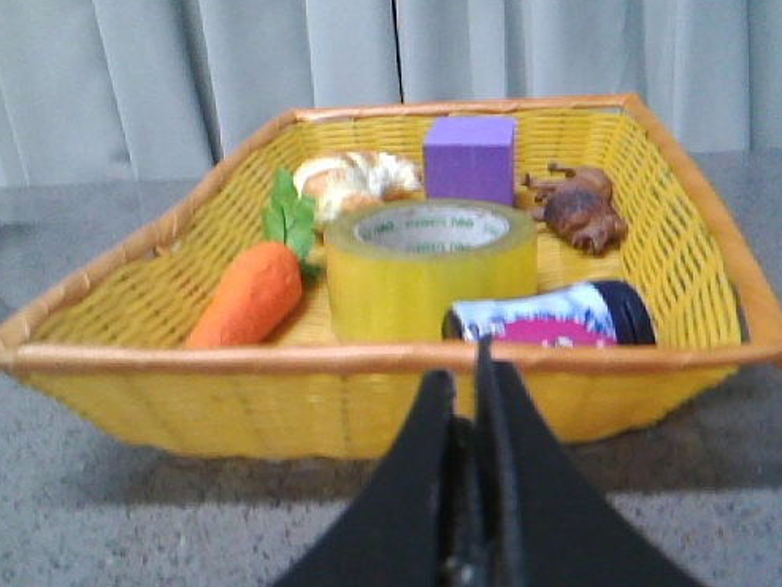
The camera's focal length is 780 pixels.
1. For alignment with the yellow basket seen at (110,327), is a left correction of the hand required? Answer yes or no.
Yes
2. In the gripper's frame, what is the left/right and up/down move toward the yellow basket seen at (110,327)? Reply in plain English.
To center the yellow basket seen at (110,327) on the tool axis, the gripper moves 15.5 centimetres to the left and 9.5 centimetres down.
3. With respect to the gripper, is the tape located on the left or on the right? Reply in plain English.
The side of the gripper that the tape is on is the left.
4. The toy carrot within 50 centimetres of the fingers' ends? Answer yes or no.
Yes
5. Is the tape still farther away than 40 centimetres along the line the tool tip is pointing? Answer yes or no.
No
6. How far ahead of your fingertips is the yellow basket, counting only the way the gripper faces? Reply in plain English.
The yellow basket lies ahead of the gripper tips, along the gripper axis, by 20.3 centimetres.
